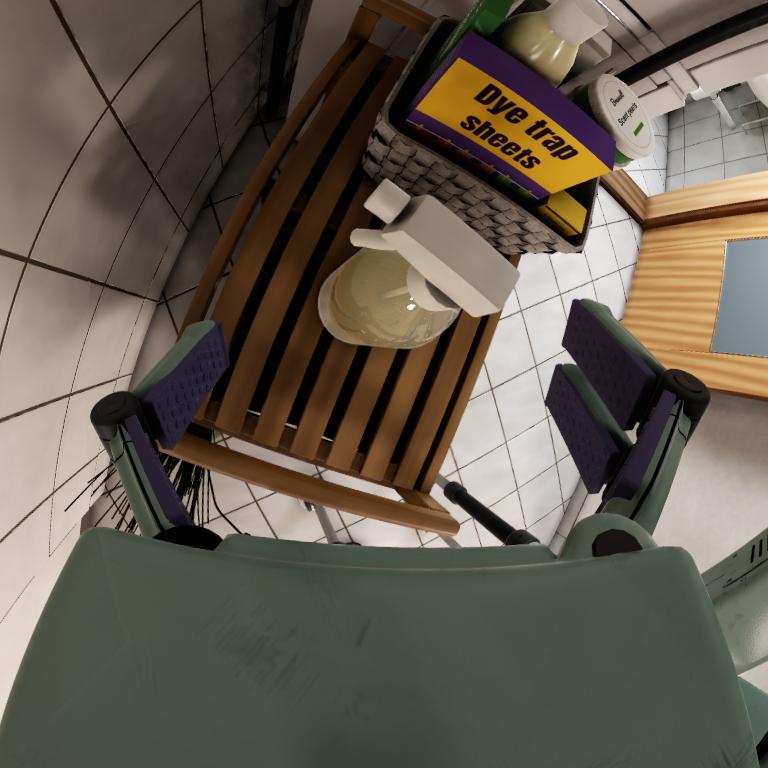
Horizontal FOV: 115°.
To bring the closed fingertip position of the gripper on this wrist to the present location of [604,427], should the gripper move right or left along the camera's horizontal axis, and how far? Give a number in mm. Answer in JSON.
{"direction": "right", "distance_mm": 63}

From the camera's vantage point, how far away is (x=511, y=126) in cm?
22.2

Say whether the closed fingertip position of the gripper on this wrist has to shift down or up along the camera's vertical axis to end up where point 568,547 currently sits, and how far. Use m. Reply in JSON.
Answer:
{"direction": "down", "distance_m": 0.034}

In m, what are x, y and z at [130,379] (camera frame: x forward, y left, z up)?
(0.862, 0.676, 0.012)

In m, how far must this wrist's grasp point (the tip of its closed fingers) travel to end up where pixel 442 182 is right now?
0.248

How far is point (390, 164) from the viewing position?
0.309 m

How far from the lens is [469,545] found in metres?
1.274

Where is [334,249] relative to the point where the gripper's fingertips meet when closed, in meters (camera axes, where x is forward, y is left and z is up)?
(0.234, 0.053, 0.122)

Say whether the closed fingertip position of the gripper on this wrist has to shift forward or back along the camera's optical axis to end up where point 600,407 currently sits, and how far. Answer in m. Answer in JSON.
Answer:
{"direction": "back", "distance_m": 0.022}

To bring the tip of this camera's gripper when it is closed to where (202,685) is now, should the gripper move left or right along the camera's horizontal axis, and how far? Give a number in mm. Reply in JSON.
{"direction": "left", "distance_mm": 20}

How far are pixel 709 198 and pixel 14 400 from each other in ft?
6.843

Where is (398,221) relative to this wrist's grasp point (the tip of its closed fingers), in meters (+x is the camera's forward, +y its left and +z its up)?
(0.023, -0.003, 0.056)

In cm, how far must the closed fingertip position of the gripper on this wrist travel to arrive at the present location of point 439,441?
31.6

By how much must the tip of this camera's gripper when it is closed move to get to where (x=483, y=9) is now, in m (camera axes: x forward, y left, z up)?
(0.028, -0.062, 0.232)

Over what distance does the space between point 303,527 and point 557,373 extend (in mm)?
1079

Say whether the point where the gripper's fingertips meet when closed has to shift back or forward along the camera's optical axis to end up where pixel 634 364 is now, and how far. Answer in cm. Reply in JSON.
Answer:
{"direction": "back", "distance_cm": 4.8}

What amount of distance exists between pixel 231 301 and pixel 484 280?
0.264 m

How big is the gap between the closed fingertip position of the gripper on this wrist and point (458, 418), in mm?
318

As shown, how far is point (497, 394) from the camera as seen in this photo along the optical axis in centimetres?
122.4

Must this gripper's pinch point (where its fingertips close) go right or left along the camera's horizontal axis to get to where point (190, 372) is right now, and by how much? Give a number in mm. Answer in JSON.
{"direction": "left", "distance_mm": 61}
